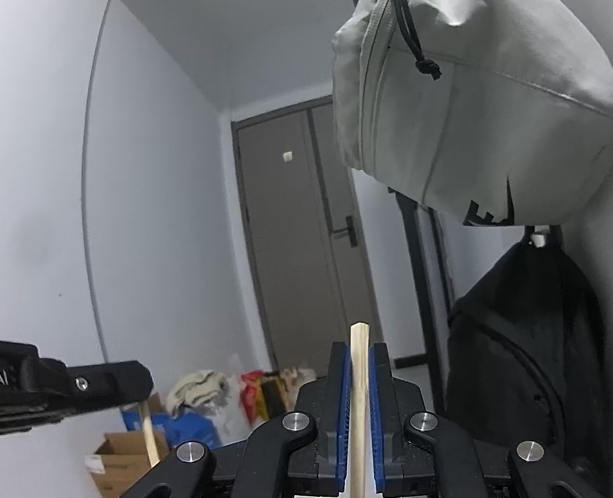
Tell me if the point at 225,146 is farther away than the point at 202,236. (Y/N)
Y
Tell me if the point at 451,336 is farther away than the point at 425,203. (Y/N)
Y
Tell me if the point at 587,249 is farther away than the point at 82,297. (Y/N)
N
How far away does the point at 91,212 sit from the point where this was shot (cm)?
approx. 117.4 centimetres
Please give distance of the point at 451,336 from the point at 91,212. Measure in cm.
approx. 134.0 centimetres
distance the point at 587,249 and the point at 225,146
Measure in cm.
approx. 257.1 centimetres
